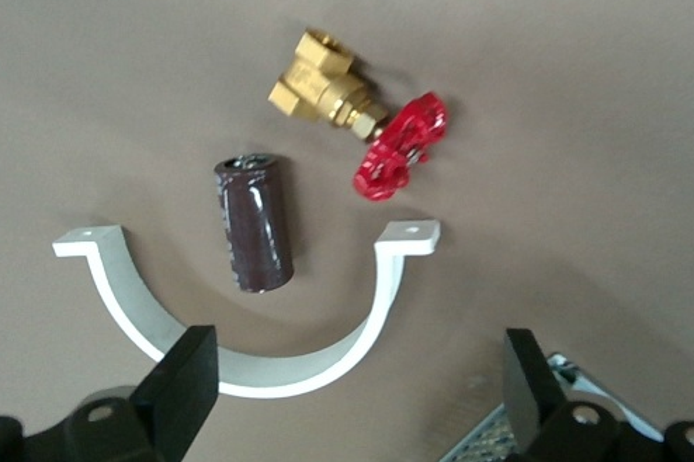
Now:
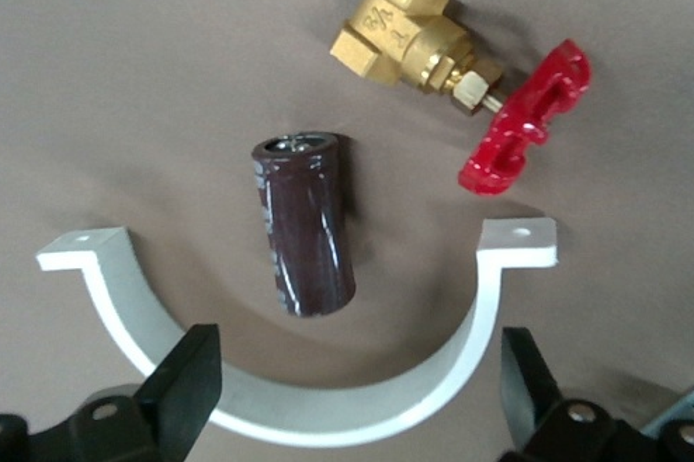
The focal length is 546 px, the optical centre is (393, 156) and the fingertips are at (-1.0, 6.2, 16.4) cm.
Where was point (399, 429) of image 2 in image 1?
[327, 382]
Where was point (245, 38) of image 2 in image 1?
[211, 85]
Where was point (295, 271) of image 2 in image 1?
[245, 257]
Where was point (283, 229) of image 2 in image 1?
[235, 225]
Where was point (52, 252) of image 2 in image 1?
[64, 242]
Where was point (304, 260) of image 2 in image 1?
[251, 249]
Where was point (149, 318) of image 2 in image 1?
[137, 296]
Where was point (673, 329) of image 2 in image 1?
[534, 306]
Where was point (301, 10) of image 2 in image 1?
[253, 65]
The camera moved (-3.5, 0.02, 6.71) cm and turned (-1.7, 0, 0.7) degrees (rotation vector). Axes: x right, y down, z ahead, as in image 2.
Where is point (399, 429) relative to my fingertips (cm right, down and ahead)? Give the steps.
Same point in image 1: (327, 382)
Lens distortion: small
With the camera's turn undone = (327, 382) rotated by (1.7, 0, -0.7) degrees = (330, 364)
Shift in x = 330 - 399 = -69 px
Pixels from centre = 330 - 393 = -63 px
Depth = (focal length × move right - pixels from centre × move ahead) / shift = (546 × (-3.5) - (-63) × 6.71) / (-69) = (-1911 - (-422.73)) / (-69) = -1488.27 / (-69) = 21.6 cm
Right of the camera = (x - centre x) × depth / focal length = (399 - 393) × 21.6 / 546 = 0.2 cm
Down from the camera = (y - centre y) × depth / focal length = (429 - 156) × 21.6 / 546 = 10.8 cm
Offset = (right, down, depth) - fingertips = (0.2, 10.8, 21.6) - (-1.0, 6.2, 16.4) = (1.2, 4.6, 5.2) cm
Would closing now pinch that exact spot? no
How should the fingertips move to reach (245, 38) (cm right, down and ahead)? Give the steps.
Same point in image 1: (211, 85)
Lens distortion: small
With the camera's turn undone = (211, 85) rotated by (1.7, 0, -0.7) degrees = (209, 71)
Shift in x = 209 - 245 = -36 px
Pixels from centre = 209 - 393 = -184 px
Depth = (focal length × move right - pixels from centre × move ahead) / shift = (546 × (-3.5) - (-184) × 6.71) / (-36) = (-1911 - (-1234.64)) / (-36) = -676.36 / (-36) = 18.8 cm
Right of the camera = (x - centre x) × depth / focal length = (245 - 393) × 18.8 / 546 = -5.1 cm
Down from the camera = (y - centre y) × depth / focal length = (38 - 156) × 18.8 / 546 = -4.1 cm
Offset = (right, down, depth) - fingertips = (-5.1, -4.1, 18.8) - (-1.0, 6.2, 16.4) = (-4.1, -10.3, 2.4) cm
Would closing now pinch that exact spot? no
